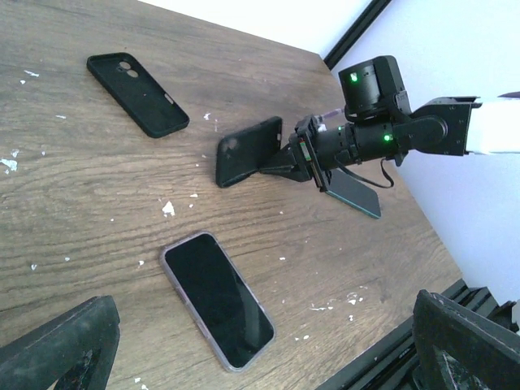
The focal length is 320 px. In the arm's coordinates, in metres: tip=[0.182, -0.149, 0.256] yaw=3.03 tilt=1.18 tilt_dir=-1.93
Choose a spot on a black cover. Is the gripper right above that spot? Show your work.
Black cover: at (244, 150)
Where the gripper would land: below the picture
Offset right in the picture ≈ 0.090 m
Offset up in the picture ≈ 0.309 m
Picture right, in the arm's axes = (cos(yaw), sin(yaw)) = (cos(3.03), sin(3.03)) = (-0.994, 0.111)
Picture up, in the arm's axes = (-sin(yaw), cos(yaw)) = (-0.111, -0.994)
Move = offset right · picture right + offset up · picture up = 0.090 · (-0.994, 0.111) + 0.309 · (-0.111, -0.994) = (-0.124, -0.297) m
Target = tip + move = (0.182, -0.149) + (-0.124, -0.297) = (0.058, -0.446) m
Length of the move = √((-0.124)² + (-0.297)²) = 0.322 m
Lined up (within 0.02 m)? 0.322 ≥ 0.02, so no
